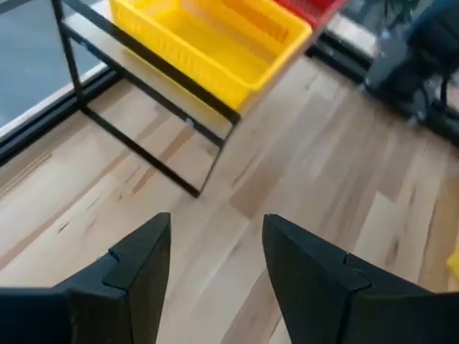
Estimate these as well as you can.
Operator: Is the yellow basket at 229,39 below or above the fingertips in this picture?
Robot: Above
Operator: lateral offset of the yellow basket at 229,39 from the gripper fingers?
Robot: Right: 2.5 cm
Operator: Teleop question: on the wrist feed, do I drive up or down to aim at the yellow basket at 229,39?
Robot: Up
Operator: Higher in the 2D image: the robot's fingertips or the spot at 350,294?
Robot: The robot's fingertips
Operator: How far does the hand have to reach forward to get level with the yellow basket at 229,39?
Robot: 25.9 cm
